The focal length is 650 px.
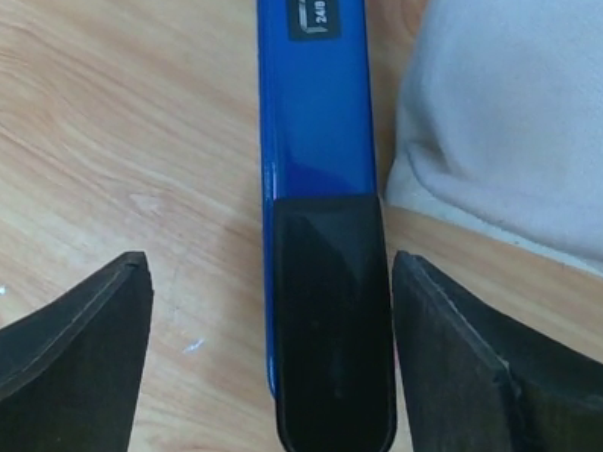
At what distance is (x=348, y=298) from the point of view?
144 millimetres

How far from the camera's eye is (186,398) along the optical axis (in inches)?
8.21

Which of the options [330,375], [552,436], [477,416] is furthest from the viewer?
[330,375]

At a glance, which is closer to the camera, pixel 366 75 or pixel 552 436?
pixel 552 436

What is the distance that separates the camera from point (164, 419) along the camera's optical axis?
209mm

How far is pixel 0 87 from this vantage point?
0.202 m

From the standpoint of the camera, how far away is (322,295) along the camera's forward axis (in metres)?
0.144

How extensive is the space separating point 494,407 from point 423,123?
103 mm

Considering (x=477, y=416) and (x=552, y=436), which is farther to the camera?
(x=477, y=416)

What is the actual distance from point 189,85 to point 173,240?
49mm

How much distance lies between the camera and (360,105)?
0.154m

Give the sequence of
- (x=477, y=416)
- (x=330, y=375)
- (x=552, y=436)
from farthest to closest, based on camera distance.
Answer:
(x=330, y=375) → (x=477, y=416) → (x=552, y=436)

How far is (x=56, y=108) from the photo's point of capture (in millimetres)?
202

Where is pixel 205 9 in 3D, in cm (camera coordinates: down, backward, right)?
(-6.8, -20.0, -3.0)

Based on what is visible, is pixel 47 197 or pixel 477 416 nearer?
pixel 477 416

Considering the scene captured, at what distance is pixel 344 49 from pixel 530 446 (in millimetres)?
110

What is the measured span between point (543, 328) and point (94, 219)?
14.4cm

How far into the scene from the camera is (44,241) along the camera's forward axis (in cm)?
20.5

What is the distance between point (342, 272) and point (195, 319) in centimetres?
7.7

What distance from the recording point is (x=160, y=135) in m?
0.203

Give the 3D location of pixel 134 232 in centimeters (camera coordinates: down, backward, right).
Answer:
(0.2, -20.5, -5.3)

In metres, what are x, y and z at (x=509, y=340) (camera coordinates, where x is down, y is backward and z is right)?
(0.016, -0.094, 0.029)

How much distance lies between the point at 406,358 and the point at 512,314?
0.298ft
